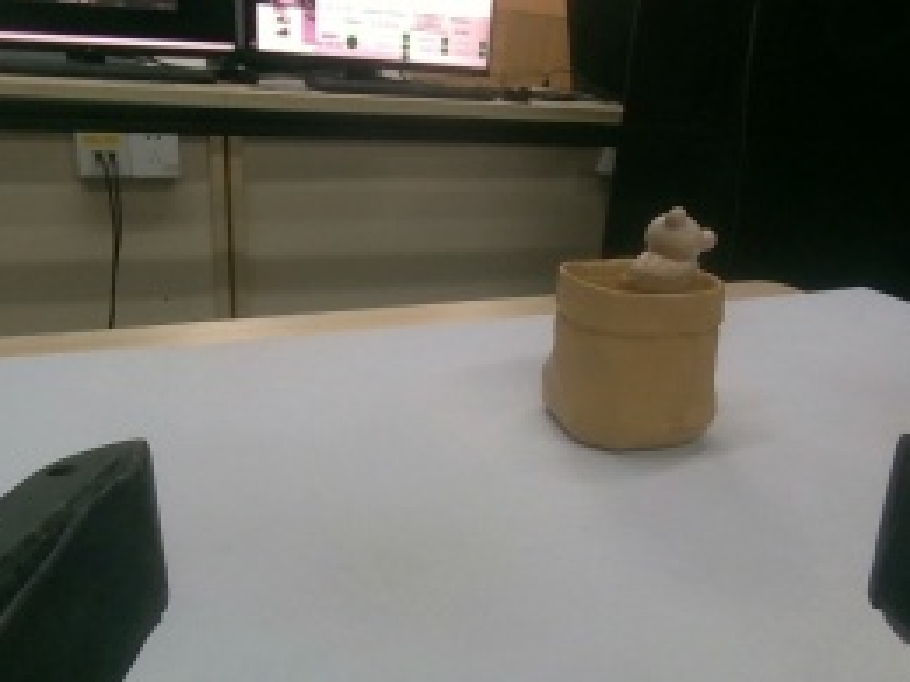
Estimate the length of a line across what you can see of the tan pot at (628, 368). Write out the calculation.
True span ~ 7.4 cm
Edges: (553, 348), (713, 364)
Apparent span = sqrt((713 - 553)**2 + (364 - 348)**2) = 161 px
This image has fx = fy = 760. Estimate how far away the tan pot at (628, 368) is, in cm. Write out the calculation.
Distance = focal length * true span / apparent span = 760 * 7.4 / 161 = 34.9 cm
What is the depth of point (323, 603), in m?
0.25
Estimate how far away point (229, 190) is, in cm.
144.5
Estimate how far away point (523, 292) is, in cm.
183.0
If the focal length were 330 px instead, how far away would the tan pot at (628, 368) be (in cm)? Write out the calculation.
Distance = focal length * true span / apparent span = 330 * 7.4 / 161 = 15.2 cm
